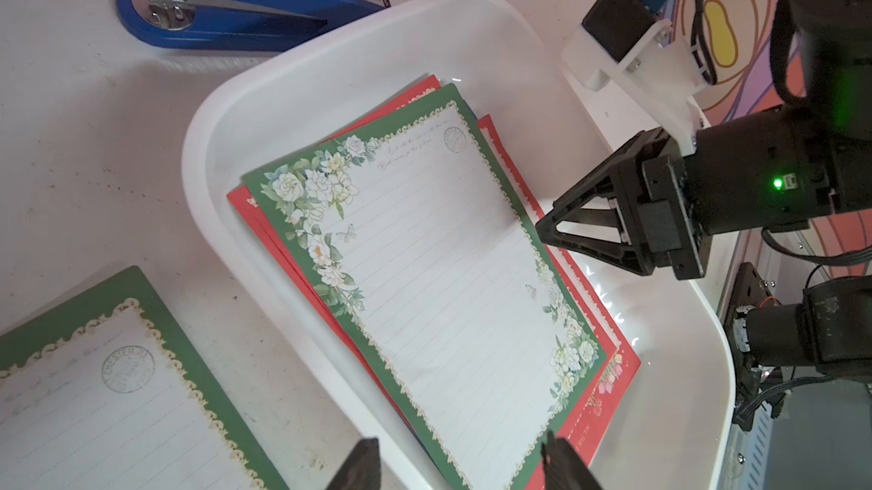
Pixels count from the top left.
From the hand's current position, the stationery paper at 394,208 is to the left.
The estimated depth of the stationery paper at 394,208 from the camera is 26.8 cm.
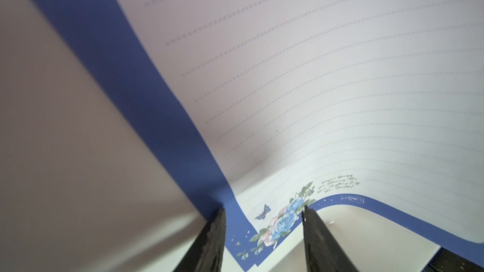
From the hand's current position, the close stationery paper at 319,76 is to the right.
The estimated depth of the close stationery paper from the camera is 8.1 cm.
